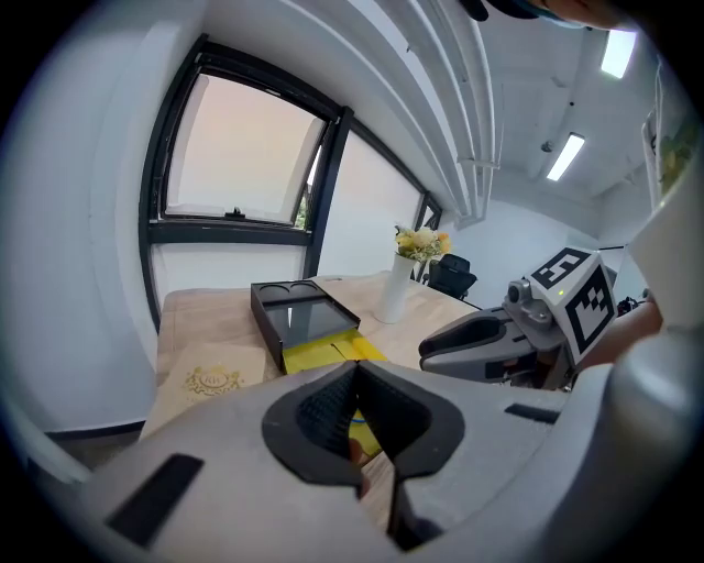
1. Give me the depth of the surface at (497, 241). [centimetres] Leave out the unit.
282.1
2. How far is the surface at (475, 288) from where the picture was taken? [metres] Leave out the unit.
3.154
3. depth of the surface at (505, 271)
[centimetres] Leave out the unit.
277.3
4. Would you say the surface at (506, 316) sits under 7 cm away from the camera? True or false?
False
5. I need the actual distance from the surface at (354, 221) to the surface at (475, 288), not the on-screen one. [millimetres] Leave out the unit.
3271
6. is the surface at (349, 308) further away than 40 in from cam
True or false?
False
